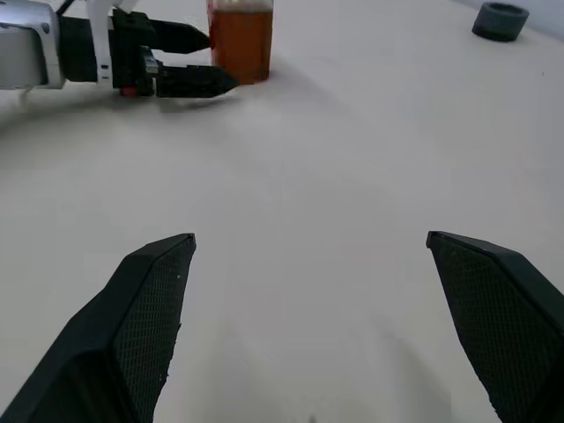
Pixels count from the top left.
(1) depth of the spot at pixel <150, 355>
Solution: 6.9 centimetres.
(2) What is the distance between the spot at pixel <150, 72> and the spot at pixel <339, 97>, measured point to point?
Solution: Around 18.4 centimetres.
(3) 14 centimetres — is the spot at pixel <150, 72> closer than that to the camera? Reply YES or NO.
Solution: NO
